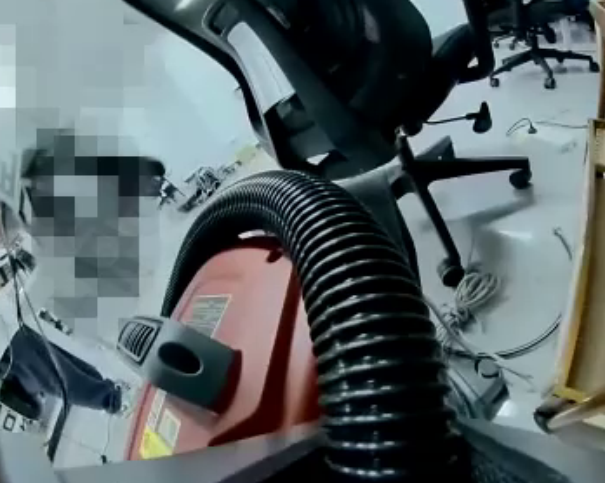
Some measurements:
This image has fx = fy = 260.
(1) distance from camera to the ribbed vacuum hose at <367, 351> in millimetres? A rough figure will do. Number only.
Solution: 67
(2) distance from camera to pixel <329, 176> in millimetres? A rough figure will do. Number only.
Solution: 586
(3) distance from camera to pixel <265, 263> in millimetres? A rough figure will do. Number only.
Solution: 185
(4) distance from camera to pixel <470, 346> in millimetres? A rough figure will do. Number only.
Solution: 408
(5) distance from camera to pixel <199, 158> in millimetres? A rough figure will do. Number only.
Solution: 4459
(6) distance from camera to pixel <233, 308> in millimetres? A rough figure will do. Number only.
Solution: 177
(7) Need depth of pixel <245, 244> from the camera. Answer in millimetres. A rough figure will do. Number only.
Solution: 217
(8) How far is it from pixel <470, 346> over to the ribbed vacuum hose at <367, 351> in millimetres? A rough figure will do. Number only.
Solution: 484
